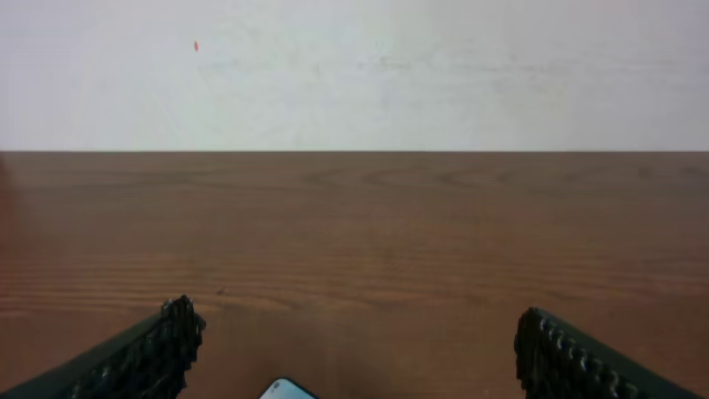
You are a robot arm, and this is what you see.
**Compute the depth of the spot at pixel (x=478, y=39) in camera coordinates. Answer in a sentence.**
The distance between the lens and the spot at pixel (x=478, y=39) is 55.1 cm.

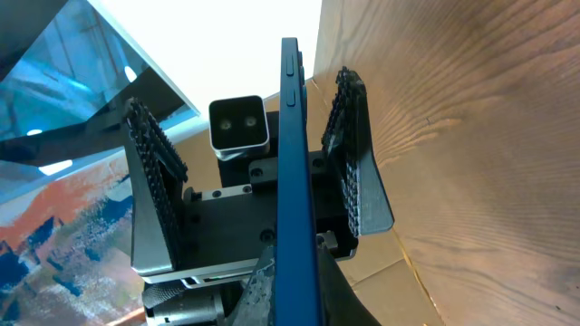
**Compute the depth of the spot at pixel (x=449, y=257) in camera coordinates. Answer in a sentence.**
The distance between the lens and the spot at pixel (x=449, y=257) is 56.1 cm.

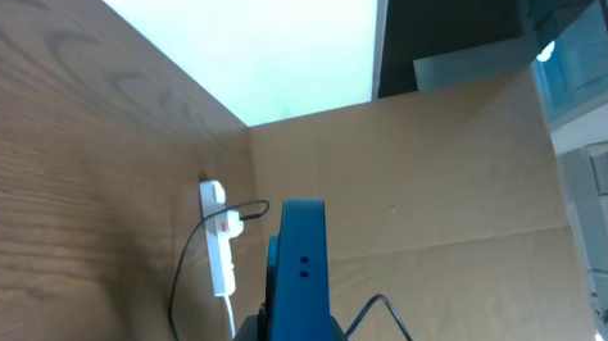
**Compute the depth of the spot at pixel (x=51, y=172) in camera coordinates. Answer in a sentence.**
The distance between the lens and the spot at pixel (x=51, y=172) is 38.2 cm.

